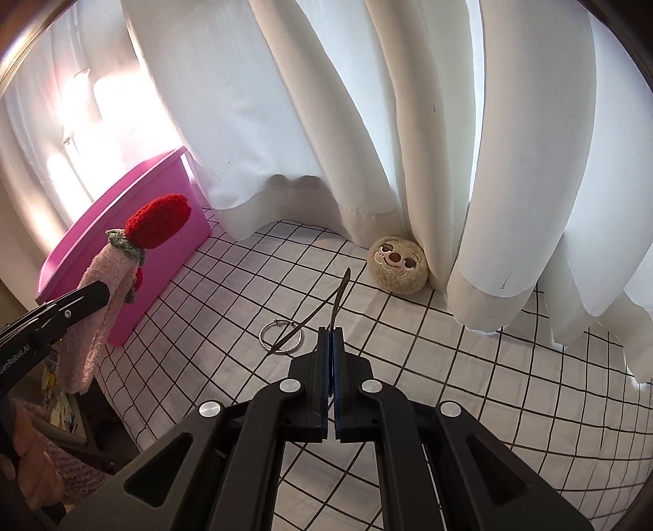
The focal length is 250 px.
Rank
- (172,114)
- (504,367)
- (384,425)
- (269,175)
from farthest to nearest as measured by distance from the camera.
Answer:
(269,175), (172,114), (504,367), (384,425)

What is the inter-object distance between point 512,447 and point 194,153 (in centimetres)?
53.4

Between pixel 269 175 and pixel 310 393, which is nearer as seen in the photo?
pixel 310 393

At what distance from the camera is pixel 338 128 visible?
0.666 feet

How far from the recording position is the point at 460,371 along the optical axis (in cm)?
21.8

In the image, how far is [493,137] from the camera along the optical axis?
0.112m

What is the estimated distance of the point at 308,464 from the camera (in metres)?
0.190

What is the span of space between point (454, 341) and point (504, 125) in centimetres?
21.3

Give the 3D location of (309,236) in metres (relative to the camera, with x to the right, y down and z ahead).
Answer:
(-0.029, -0.067, 0.392)

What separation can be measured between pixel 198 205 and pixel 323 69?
35.3 centimetres

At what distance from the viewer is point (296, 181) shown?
1.180 ft

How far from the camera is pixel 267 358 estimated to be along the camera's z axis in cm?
27.2

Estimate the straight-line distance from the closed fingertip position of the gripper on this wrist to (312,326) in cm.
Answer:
16.2

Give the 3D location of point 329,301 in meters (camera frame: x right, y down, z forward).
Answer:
(0.001, 0.028, 0.305)

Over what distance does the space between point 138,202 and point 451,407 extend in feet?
1.395

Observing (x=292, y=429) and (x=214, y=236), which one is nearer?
(x=292, y=429)

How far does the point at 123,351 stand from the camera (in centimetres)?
31.3

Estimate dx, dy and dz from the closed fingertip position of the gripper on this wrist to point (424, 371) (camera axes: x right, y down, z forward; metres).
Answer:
(0.095, 0.057, 0.099)

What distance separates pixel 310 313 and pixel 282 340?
0.046 meters

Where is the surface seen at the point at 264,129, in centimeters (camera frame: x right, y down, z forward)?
(-9.2, -21.3, 30.6)

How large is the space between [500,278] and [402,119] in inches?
5.85

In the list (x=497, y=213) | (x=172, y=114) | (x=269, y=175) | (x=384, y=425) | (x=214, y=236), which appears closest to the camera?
(x=384, y=425)

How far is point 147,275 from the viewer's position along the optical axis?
34.3 centimetres

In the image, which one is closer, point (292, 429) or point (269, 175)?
point (292, 429)

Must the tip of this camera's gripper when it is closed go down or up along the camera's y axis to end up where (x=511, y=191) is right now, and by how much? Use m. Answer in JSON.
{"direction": "up", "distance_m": 0.092}

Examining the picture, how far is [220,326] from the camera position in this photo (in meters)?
0.314

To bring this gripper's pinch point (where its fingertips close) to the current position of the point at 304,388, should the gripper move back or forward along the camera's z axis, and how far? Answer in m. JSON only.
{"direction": "back", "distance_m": 0.049}
